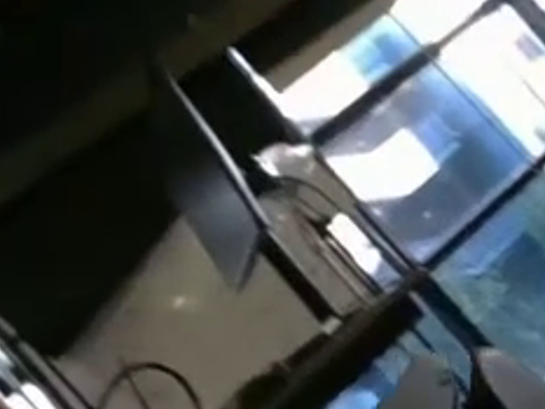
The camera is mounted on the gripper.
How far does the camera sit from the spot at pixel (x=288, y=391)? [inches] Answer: 44.7 inches
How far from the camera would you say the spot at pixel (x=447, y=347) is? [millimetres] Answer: 3628 millimetres
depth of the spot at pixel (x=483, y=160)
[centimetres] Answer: 388.5 centimetres
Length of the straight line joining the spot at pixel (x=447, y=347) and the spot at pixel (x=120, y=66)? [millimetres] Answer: 2006 millimetres
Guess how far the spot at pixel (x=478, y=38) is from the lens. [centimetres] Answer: 399.1 centimetres
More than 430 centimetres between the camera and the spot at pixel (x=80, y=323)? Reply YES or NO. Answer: NO
